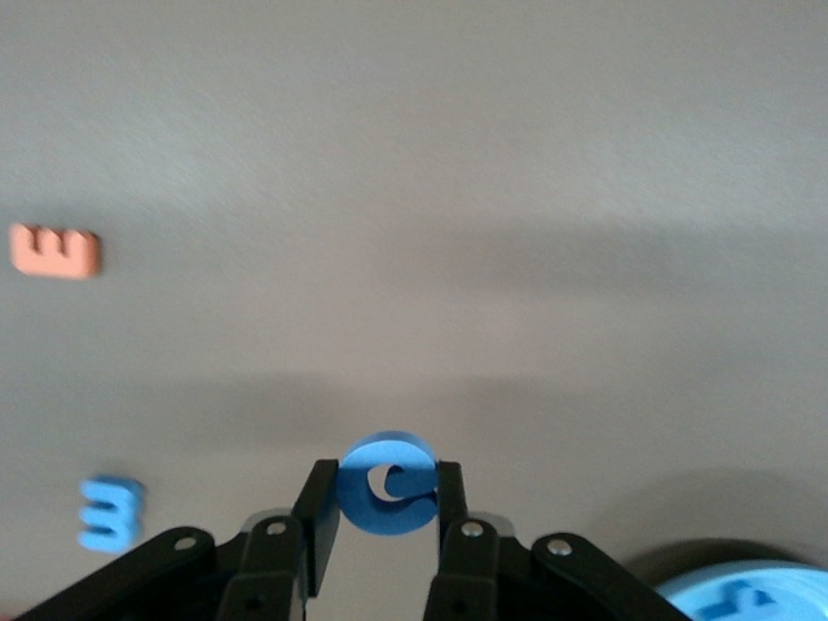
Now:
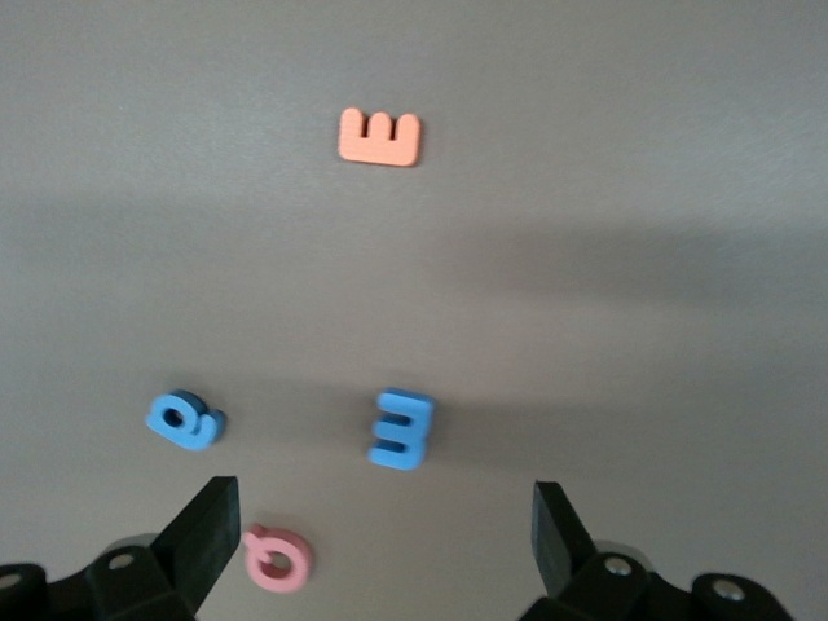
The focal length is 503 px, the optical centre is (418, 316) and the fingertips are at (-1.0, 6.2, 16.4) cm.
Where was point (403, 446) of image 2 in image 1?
[110, 530]
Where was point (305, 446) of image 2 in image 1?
[15, 537]
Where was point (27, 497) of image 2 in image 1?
out of view
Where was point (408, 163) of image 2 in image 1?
[82, 276]
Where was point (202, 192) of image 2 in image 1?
out of view
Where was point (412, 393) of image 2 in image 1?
[112, 480]
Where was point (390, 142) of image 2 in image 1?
[61, 257]
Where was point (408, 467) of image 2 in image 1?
[117, 549]
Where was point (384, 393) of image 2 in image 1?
[82, 483]
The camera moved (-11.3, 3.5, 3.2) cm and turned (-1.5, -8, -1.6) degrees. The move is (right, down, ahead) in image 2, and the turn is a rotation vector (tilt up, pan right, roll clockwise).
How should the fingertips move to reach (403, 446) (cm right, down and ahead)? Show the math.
Match in image 1: (110, 530)
Lens distortion: small
Corrected for the turn = (110, 530) rotated by (1.5, 8, 1.6) degrees = (197, 493)
Parallax in x = 197 − 403 = -206 px
Pixels from centre = 197 − 418 = -221 px
Depth = (focal length × move right − pixels from centre × move ahead) ÷ parallax = (503 × (-11.3) − (-221) × 3.2) ÷ (-206) = (-5683.9 − (-707.2)) ÷ (-206) = -4976.7 ÷ (-206) = 24.2 cm
Right of the camera = (x − centre x) × depth ÷ focal length = (403 − 418) × 24.2 ÷ 503 = -0.7 cm
Down from the camera = (y − centre y) × depth ÷ focal length = (446 − 316) × 24.2 ÷ 503 = 6.3 cm
Offset = (right, down, depth) − fingertips = (-0.7, 6.3, 24.2) − (-1.0, 6.2, 16.4) = (0.3, 0.1, 7.8) cm
Would closing now pinch that exact spot? no
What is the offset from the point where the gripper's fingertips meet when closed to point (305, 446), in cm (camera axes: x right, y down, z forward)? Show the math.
Match in image 1: (15, 537)
Lens distortion: small
Corrected for the turn = (15, 537) rotated by (1.5, 8, 1.6) degrees = (118, 493)
Parallax in x = 118 − 305 = -187 px
Pixels from centre = 118 − 418 = -300 px
Depth = (focal length × move right − pixels from centre × move ahead) ÷ parallax = (503 × (-11.3) − (-300) × 3.2) ÷ (-187) = (-5683.9 − (-960)) ÷ (-187) = -4723.9 ÷ (-187) = 25.3 cm
Right of the camera = (x − centre x) × depth ÷ focal length = (305 − 418) × 25.3 ÷ 503 = -5.7 cm
Down from the camera = (y − centre y) × depth ÷ focal length = (446 − 316) × 25.3 ÷ 503 = 6.5 cm
Offset = (right, down, depth) − fingertips = (-5.7, 6.5, 25.3) − (-1.0, 6.2, 16.4) = (-4.7, 0.3, 8.9) cm
Would closing now pinch that exact spot? no
